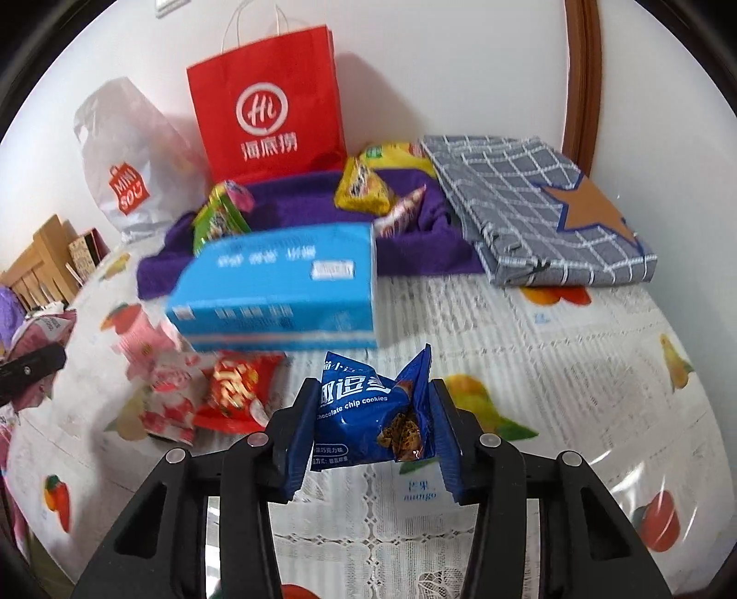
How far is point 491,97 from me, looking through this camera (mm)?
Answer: 386 millimeters.
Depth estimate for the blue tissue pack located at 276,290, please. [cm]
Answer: 16.7 centimeters.
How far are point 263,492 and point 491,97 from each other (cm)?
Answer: 61.1 centimeters.
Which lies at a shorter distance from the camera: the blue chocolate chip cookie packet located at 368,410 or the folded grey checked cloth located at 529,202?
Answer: The blue chocolate chip cookie packet.
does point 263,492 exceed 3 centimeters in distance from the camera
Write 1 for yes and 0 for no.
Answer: 1
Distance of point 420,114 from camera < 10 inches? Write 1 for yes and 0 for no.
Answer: 0
